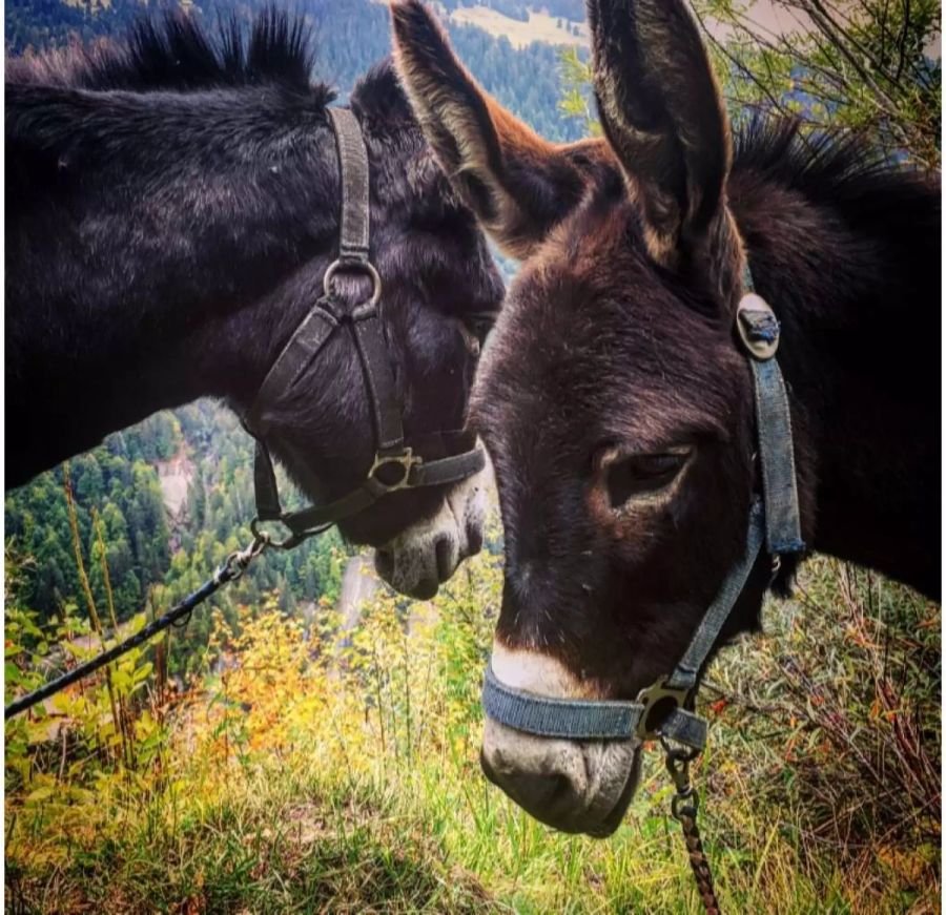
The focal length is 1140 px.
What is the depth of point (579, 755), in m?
0.791
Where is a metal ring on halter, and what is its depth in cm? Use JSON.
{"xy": [354, 269], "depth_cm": 97.9}
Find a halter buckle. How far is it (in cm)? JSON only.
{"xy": [757, 327], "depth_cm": 78.7}
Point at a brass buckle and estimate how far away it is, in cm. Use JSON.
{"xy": [652, 707], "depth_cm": 80.4}
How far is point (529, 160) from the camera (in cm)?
86.4
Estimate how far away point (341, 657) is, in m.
1.130
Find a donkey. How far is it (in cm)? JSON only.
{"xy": [233, 264], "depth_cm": 96.8}
